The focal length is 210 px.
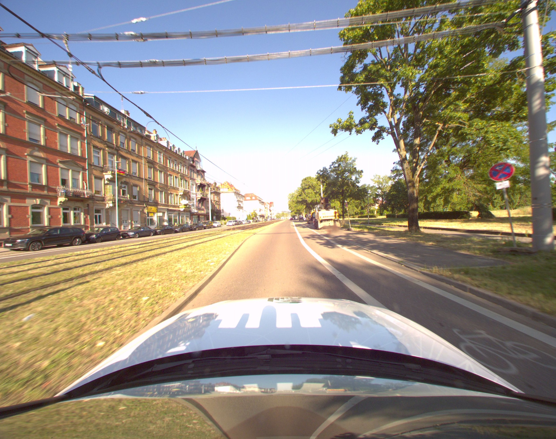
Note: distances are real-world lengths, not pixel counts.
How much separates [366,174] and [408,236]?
21672 millimetres

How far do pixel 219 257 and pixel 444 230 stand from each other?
15410 mm

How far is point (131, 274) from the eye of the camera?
5.51 metres

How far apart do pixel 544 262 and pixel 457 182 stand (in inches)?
601

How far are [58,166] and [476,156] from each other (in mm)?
39766

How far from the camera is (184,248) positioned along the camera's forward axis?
1120 centimetres

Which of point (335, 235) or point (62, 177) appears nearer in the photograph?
point (335, 235)

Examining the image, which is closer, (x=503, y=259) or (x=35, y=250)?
(x=503, y=259)

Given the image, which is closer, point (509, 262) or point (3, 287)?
point (3, 287)

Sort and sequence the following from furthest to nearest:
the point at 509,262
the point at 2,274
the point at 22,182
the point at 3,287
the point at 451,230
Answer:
1. the point at 22,182
2. the point at 451,230
3. the point at 2,274
4. the point at 509,262
5. the point at 3,287

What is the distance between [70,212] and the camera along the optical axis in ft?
72.5

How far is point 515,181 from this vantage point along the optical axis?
17.9 metres

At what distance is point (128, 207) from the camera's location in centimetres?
2989

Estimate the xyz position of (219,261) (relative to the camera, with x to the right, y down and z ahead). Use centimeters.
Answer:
(-213, 145, 705)

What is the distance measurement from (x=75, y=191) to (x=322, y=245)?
1067 inches

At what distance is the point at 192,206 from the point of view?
164ft

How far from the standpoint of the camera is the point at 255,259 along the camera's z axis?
814 cm

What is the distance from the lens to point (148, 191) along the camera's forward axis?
3450cm

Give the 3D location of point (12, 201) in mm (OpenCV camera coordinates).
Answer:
(-22590, -1403, 17436)

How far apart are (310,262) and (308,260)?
30 cm

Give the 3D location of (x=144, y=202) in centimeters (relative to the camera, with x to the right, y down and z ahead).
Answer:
(-2181, -242, 3311)

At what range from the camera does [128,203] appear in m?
28.5

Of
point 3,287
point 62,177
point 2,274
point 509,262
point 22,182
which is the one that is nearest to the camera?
point 3,287
